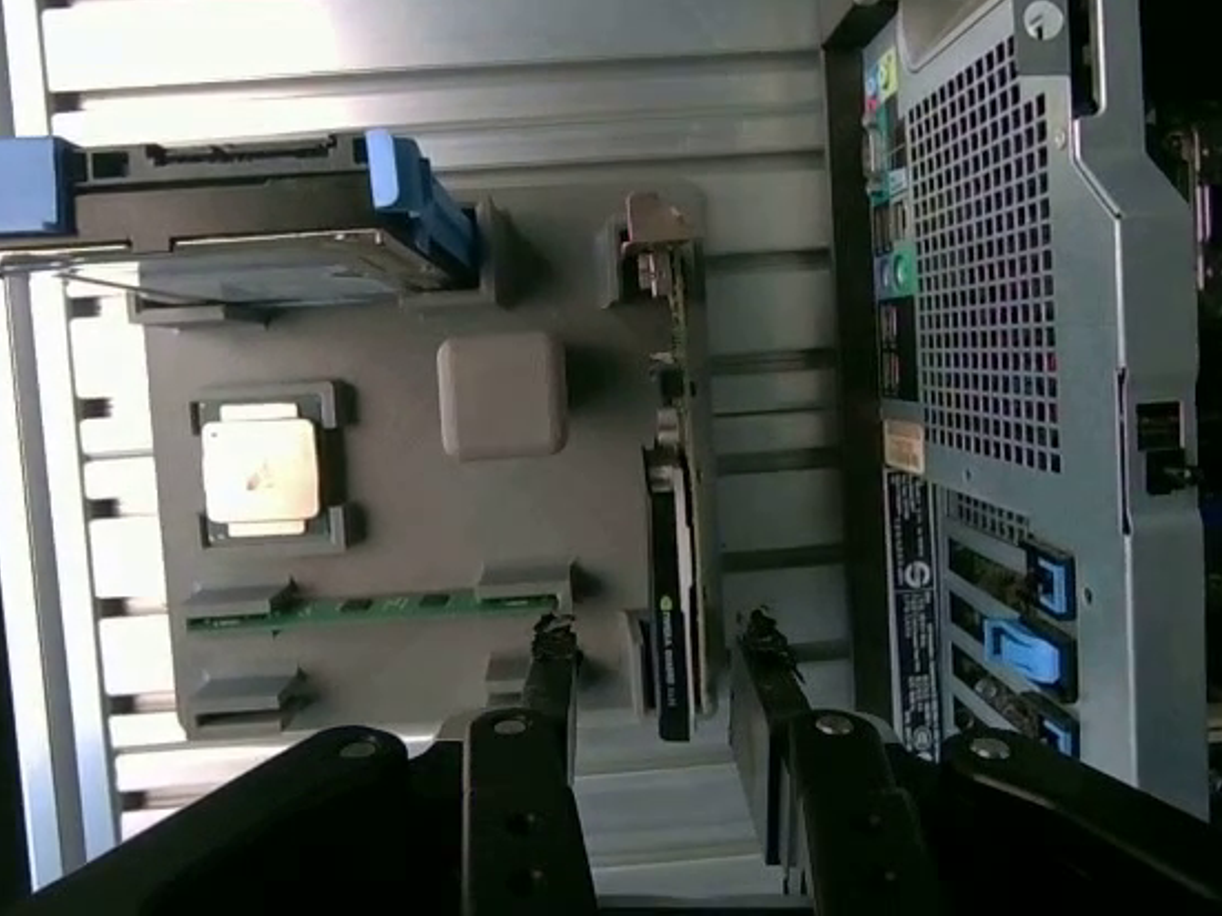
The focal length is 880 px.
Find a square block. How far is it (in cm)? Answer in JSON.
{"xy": [502, 382], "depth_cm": 20.2}
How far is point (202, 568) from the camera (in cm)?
33.7
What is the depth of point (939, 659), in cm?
33.8
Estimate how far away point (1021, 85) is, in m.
0.215
